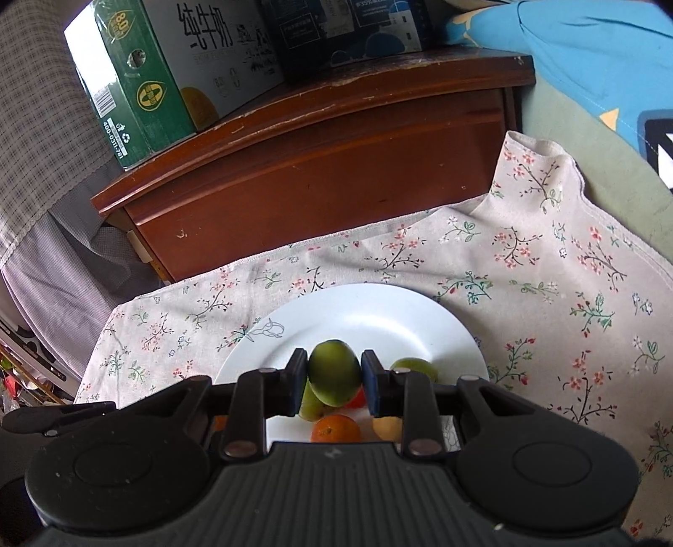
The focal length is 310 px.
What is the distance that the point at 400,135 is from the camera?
0.261 metres

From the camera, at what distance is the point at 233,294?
0.332 m

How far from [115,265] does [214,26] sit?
45.2 centimetres

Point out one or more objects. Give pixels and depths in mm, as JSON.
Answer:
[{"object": "green fruit", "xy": [334, 372], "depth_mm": 133}, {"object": "dark box", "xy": [345, 30], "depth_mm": 352}, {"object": "green carton", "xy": [142, 84], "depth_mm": 206}]

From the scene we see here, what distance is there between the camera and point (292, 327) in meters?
0.263

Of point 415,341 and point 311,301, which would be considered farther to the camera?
point 311,301

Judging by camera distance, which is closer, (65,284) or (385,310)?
(385,310)

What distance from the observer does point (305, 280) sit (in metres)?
0.303

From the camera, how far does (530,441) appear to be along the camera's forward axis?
0.051 metres

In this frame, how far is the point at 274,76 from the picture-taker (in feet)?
1.344

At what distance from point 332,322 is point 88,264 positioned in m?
0.498

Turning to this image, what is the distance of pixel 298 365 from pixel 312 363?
0.055 ft

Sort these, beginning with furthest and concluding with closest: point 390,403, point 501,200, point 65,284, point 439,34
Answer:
point 65,284, point 439,34, point 501,200, point 390,403

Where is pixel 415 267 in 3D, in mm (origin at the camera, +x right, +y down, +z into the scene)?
(78, -15, 284)

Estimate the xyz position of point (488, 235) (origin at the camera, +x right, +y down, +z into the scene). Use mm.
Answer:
(148, -45, 270)

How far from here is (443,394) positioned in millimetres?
88

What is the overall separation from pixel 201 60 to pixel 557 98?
333mm

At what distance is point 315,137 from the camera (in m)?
0.264
